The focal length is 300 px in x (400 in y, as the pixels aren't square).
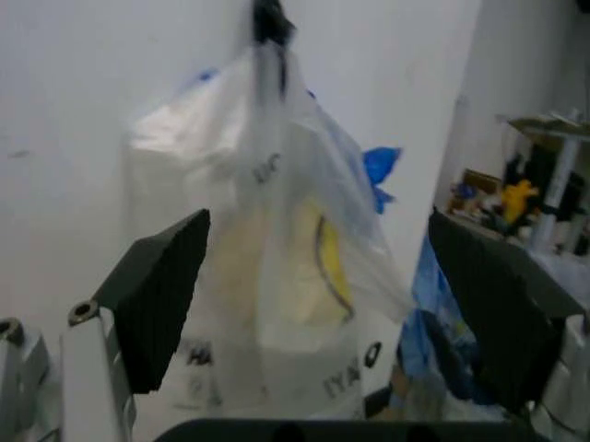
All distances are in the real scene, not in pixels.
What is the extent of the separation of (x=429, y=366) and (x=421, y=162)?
1.453ft

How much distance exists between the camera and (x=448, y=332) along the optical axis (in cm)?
84.6

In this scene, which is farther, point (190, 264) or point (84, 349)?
point (190, 264)

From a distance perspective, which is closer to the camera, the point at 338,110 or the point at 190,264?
the point at 190,264

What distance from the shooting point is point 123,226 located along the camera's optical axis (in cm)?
31.8

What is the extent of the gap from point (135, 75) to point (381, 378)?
0.758m

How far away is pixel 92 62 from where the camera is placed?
281 mm

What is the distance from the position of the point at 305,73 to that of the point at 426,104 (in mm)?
335

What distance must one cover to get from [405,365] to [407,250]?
357 mm

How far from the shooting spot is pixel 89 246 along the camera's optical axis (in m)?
0.314

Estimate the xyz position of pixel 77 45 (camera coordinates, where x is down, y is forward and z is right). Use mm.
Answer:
(-124, 272, -198)

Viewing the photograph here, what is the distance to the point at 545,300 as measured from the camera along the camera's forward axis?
78 millimetres

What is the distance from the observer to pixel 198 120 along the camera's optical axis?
0.315m

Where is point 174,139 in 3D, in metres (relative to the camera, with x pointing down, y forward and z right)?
(-0.067, 0.310, -0.123)

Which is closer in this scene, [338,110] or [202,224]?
[202,224]

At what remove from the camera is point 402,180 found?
25.39 inches

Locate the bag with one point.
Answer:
(277,258)

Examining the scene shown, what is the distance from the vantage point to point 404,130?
1.987 ft
